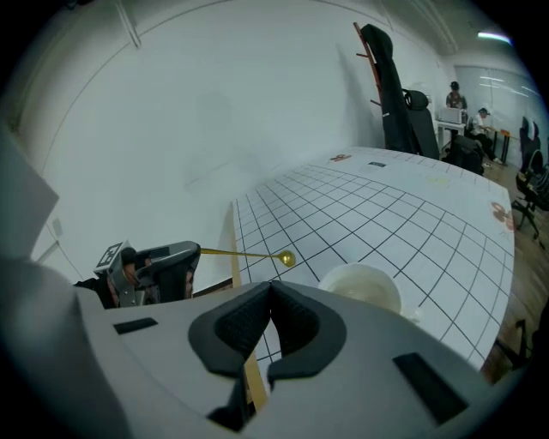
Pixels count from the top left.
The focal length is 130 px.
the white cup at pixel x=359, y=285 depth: 5 in
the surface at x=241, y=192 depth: 32 in
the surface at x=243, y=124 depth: 25 in
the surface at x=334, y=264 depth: 9 in
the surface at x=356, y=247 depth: 10 in
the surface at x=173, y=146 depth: 23 in
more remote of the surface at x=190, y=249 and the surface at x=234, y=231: The surface at x=234, y=231
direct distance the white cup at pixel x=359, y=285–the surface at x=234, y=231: 17 in
